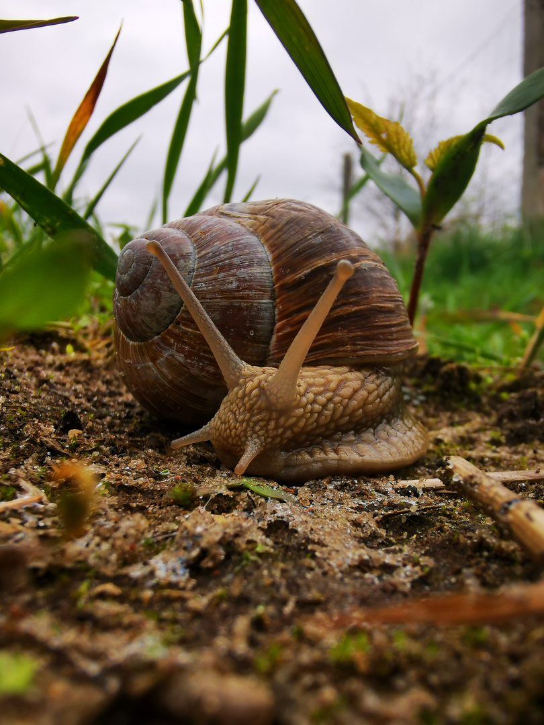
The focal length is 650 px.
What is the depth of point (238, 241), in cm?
9.5
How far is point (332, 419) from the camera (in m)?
0.093
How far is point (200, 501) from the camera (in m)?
0.075
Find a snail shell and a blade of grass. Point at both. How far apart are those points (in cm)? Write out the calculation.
Snail shell: pixel (248, 301), depth ≈ 9.2 cm
Blade of grass: pixel (82, 116), depth ≈ 10.7 cm
Gap in the image plane ≈ 4.2 cm
Depth gap = 10.7 - 9.2 = 1.5 cm
Total distance = √(gap in the image plane² + depth gap²) = √(4.2² + 1.5²) = 4.5 cm
